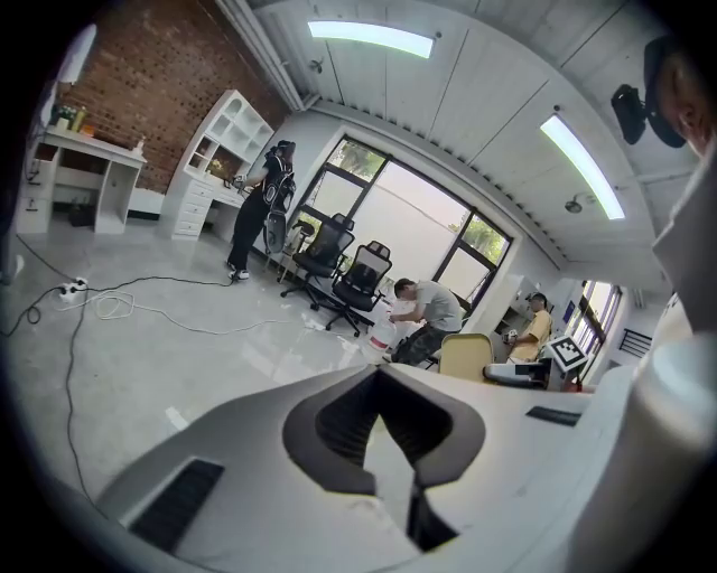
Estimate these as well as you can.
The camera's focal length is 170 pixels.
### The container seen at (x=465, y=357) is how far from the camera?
0.29 m

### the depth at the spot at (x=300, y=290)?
2.06 m

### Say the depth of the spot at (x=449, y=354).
0.31 m

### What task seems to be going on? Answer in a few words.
People setting up or working in a room

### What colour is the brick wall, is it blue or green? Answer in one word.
Red-brown

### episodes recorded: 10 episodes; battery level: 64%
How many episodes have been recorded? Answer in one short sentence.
10 episodes have been recorded.

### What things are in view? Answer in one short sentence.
There are several people, office chairs, a white desk with shelves, large windows, cables on the floor, ceiling lights and a dark gripper.

